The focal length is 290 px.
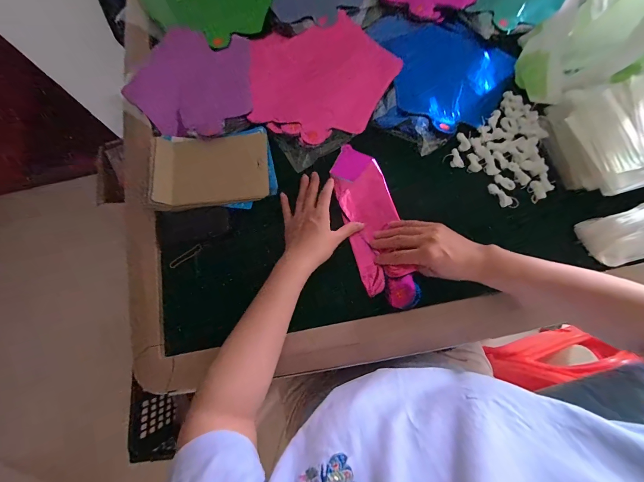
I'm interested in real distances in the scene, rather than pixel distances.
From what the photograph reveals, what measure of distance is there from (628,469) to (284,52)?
668mm

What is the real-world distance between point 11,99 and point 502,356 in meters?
1.284

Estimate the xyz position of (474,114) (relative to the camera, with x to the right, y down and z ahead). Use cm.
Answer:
(25.6, -21.3, 49.3)

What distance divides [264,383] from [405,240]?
25.9 centimetres

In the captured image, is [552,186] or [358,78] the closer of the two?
[552,186]

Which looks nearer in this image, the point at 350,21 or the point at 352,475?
the point at 352,475

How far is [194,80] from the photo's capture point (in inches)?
21.70

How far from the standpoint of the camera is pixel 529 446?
8.64 inches

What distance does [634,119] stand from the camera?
0.412 meters

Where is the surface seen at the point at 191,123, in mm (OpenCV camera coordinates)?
(-231, -208, 517)

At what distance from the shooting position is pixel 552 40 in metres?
0.421

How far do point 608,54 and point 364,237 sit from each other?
1.631 feet

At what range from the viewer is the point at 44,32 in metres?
0.499

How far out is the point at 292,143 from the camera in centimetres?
49.3

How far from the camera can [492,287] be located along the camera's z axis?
1.274ft

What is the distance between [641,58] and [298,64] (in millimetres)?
537

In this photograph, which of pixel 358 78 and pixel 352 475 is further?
pixel 358 78

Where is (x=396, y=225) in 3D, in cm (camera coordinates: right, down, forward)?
(11.1, -2.3, 43.6)

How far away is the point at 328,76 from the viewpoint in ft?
1.709

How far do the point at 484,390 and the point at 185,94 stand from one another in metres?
0.642

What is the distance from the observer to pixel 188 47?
0.567 meters

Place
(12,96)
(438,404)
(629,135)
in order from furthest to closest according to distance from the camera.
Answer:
(629,135)
(12,96)
(438,404)

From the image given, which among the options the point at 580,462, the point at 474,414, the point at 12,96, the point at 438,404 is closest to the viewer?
the point at 580,462
